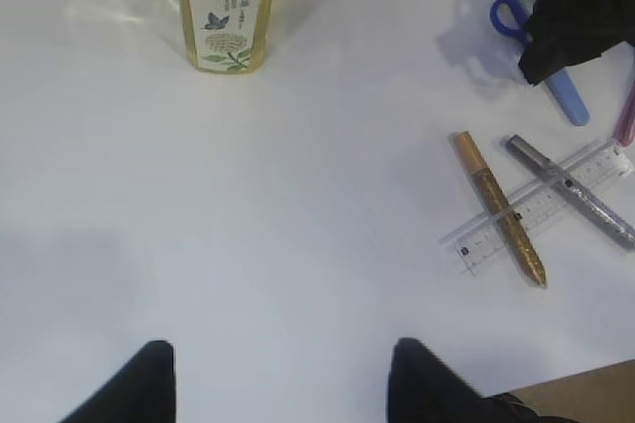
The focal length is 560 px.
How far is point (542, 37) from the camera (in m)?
0.386
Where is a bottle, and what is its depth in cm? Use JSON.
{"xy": [228, 19], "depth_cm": 35.2}
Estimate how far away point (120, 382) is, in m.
0.097
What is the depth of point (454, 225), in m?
0.421
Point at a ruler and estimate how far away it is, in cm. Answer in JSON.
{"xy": [539, 204], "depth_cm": 42.9}
